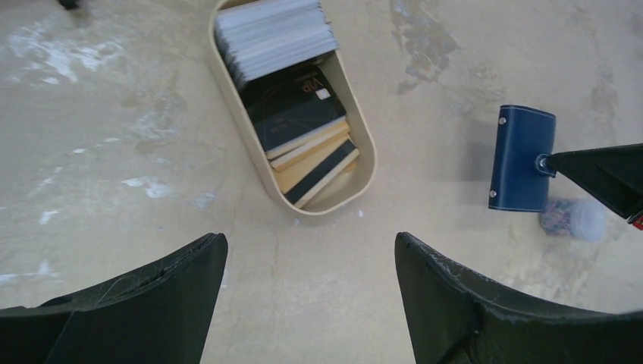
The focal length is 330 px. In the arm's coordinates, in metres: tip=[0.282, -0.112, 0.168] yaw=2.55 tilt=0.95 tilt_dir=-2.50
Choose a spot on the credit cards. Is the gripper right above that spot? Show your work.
Credit cards: at (292, 113)
Going straight down, the gripper lands at: (241, 220)
Error right in the picture ≈ 0.039 m
Error up in the picture ≈ 0.095 m
Picture right, in the arm's axes = (cos(yaw), sin(yaw)) = (cos(2.55), sin(2.55)) = (-0.830, 0.558)
Picture up, in the arm's axes = (-sin(yaw), cos(yaw)) = (-0.558, -0.830)
Move = error right × picture right + error up × picture up = 0.039 × (-0.830, 0.558) + 0.095 × (-0.558, -0.830) = (-0.085, -0.057) m
New position = tip + move = (0.282, -0.112) + (-0.085, -0.057) = (0.197, -0.169) m
Length of the move = √((-0.085)² + (-0.057)²) = 0.102 m
Lined up (within 0.02 m)? 0.102 ≥ 0.02, so no
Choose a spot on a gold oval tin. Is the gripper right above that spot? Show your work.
Gold oval tin: at (247, 136)
Going straight down, the gripper lands at: (241, 220)
Error right in the picture ≈ -0.002 m
Error up in the picture ≈ 0.071 m
Picture right, in the arm's axes = (cos(yaw), sin(yaw)) = (cos(2.55), sin(2.55)) = (-0.830, 0.558)
Picture up, in the arm's axes = (-sin(yaw), cos(yaw)) = (-0.558, -0.830)
Move = error right × picture right + error up × picture up = -0.002 × (-0.830, 0.558) + 0.071 × (-0.558, -0.830) = (-0.038, -0.060) m
New position = tip + move = (0.282, -0.112) + (-0.038, -0.060) = (0.244, -0.172) m
Length of the move = √((-0.038)² + (-0.060)²) = 0.071 m
Lined up (within 0.02 m)? 0.071 ≥ 0.02, so no
